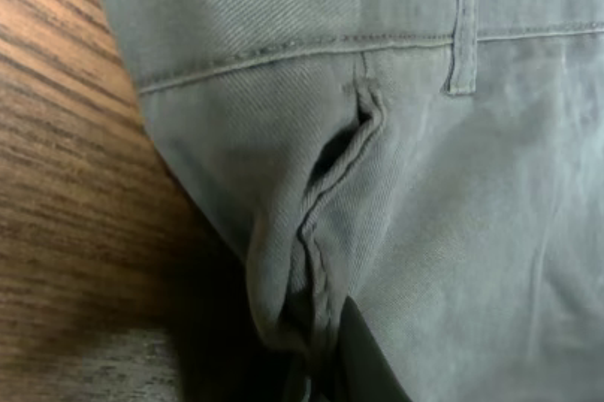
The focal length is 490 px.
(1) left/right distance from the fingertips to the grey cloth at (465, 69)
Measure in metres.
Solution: Close to 0.040 m right.
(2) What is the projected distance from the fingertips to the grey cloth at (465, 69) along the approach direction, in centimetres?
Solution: The grey cloth at (465, 69): 5.8 cm.
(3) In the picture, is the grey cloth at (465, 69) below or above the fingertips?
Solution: In the picture, the grey cloth at (465, 69) is above the fingertips.
